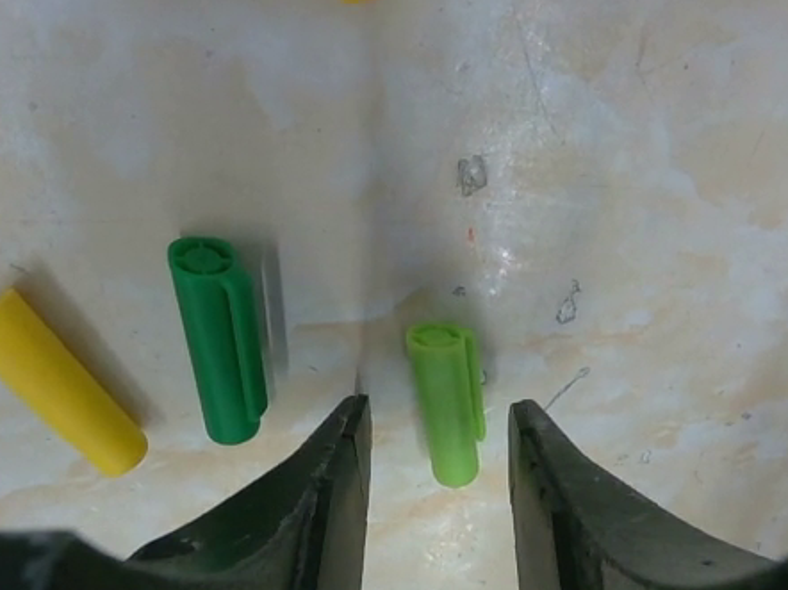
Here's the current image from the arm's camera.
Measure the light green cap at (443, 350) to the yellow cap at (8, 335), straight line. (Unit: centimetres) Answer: Looks like 7.7 cm.
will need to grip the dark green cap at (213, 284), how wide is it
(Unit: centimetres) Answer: 1.3 cm or so.
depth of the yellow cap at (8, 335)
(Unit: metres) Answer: Approximately 0.118 m.
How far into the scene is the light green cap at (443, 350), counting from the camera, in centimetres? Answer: Approximately 13.8 cm.
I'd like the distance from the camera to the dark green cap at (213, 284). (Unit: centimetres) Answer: Maybe 12.0 cm.
